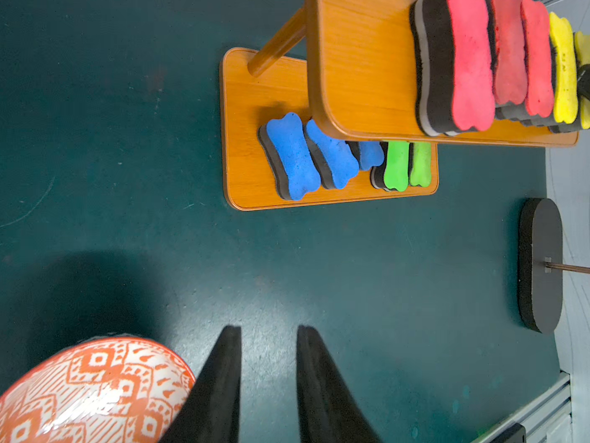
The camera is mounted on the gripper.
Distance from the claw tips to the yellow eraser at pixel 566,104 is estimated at nine inches.
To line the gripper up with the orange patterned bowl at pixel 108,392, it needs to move four inches to the left.
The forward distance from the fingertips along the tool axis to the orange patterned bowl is two inches.
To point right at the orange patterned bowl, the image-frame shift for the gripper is down.
